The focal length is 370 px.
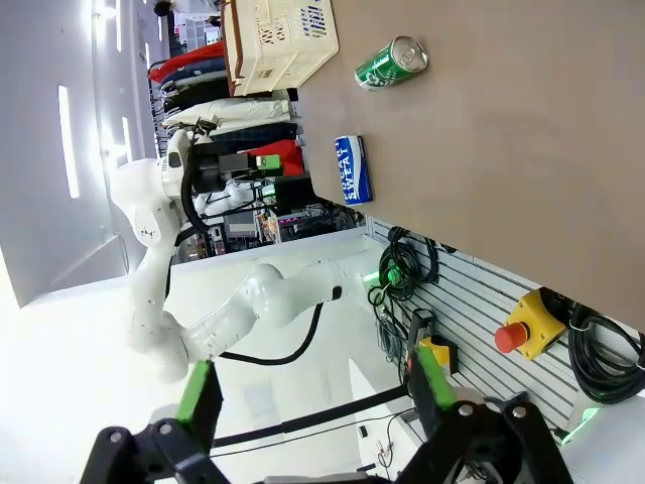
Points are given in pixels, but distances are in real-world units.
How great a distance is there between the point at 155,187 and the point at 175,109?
59.34 inches

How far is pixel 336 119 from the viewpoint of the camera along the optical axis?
0.79m

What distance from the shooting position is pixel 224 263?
1.98 metres

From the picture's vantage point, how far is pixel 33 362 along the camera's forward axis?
1.70 meters

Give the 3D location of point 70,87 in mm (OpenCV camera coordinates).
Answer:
(-2695, -1735, 2922)

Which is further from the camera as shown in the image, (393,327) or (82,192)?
(82,192)

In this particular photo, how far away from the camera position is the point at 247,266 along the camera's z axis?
197.3 cm

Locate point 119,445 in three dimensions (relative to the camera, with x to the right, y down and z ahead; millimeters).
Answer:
(-57, 54, 80)

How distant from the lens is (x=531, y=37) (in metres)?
0.25

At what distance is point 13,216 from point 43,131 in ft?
3.29

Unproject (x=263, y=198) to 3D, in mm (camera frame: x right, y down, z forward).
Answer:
(-528, -462, 3181)

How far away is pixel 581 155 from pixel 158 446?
1.086 ft

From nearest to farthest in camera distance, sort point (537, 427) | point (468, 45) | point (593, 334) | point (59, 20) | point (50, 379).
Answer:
point (537, 427)
point (468, 45)
point (593, 334)
point (50, 379)
point (59, 20)

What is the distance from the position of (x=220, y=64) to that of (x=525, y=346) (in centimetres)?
197.3

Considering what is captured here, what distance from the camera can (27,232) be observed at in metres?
2.00

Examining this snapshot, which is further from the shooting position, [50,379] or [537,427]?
[50,379]

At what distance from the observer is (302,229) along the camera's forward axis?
3.85 meters

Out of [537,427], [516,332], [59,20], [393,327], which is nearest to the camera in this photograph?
[537,427]

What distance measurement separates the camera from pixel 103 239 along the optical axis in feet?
11.29

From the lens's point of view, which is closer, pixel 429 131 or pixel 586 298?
pixel 586 298

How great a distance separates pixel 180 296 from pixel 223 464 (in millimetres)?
1050

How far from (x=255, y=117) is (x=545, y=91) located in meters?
1.83

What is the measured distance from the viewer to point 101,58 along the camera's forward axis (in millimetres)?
3888
